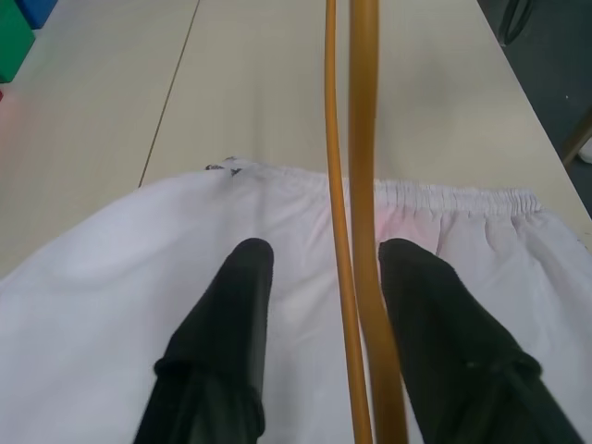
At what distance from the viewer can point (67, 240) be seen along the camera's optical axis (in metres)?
0.24

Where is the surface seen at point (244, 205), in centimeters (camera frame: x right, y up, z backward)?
(-3.7, 1.4, -26.6)

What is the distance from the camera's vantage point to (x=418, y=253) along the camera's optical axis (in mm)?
84

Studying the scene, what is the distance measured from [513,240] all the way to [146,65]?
425 millimetres

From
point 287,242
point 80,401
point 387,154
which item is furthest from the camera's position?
point 387,154

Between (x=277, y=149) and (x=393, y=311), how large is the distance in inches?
11.01

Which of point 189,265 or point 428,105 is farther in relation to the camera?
point 428,105

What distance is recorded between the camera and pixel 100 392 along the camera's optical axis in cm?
20.5

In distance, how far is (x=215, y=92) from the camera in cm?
39.4

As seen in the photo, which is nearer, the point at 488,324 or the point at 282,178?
the point at 488,324

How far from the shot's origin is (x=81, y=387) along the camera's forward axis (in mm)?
205

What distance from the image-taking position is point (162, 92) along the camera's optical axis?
15.66 inches

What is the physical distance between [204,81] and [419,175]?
10.01 inches

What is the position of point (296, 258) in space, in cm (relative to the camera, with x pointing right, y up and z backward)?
(0.0, -2.4, -25.8)

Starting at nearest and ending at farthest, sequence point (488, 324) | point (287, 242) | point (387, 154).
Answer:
point (488, 324)
point (287, 242)
point (387, 154)

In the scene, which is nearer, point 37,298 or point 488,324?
point 488,324

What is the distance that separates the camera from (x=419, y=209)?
294mm

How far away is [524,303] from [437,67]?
11.15 inches

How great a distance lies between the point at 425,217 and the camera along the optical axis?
291 mm

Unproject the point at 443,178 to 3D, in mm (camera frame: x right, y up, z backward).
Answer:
(130, 41, -322)

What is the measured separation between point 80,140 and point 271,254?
1.147 ft

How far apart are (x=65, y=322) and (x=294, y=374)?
0.14 metres

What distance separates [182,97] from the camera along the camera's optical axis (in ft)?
1.29
